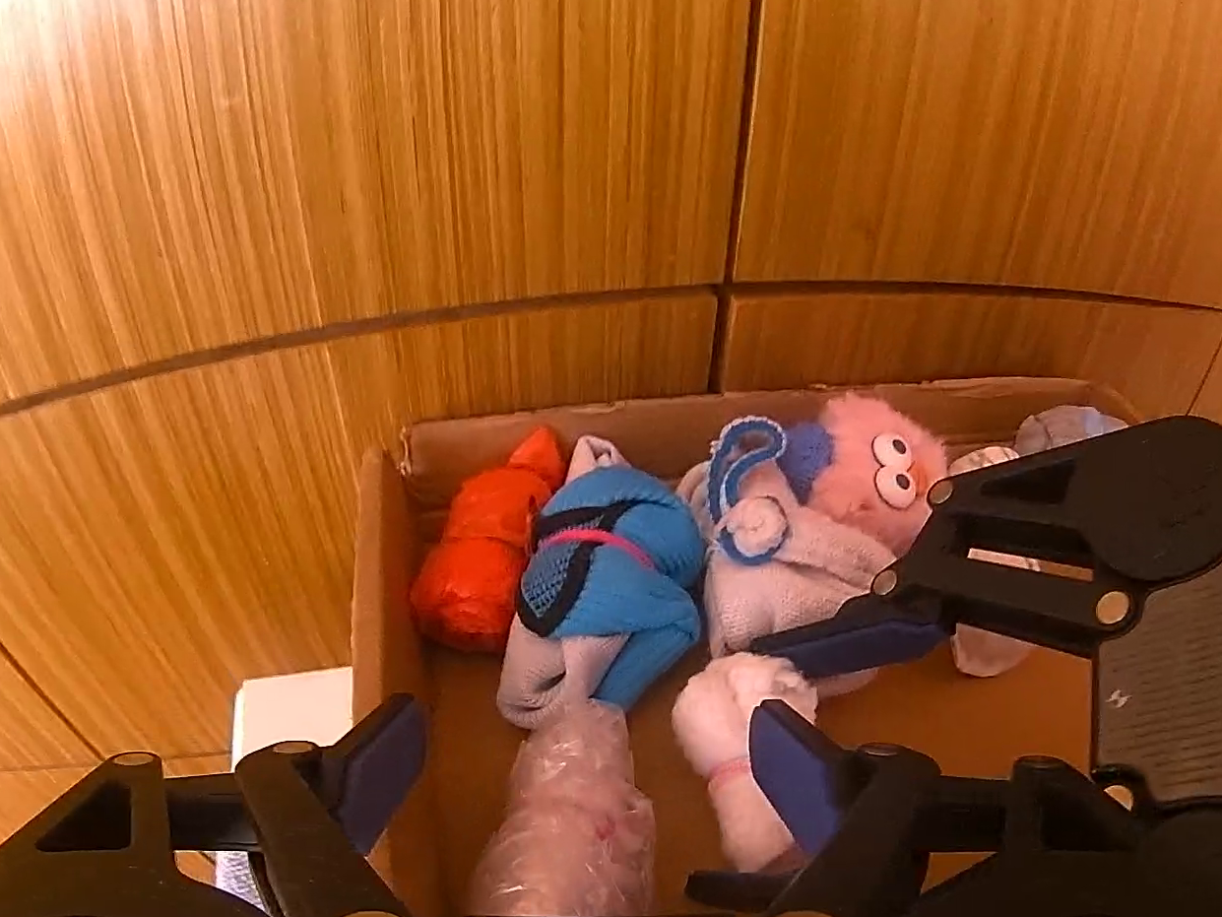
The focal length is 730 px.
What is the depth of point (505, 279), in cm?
21.0
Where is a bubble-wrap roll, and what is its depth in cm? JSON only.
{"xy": [570, 822], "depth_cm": 16.8}
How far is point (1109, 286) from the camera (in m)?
0.23
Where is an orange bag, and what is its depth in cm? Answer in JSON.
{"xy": [477, 556], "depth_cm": 22.4}
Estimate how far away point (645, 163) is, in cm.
19.2
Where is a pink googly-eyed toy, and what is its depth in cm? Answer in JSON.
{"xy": [875, 468], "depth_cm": 21.3}
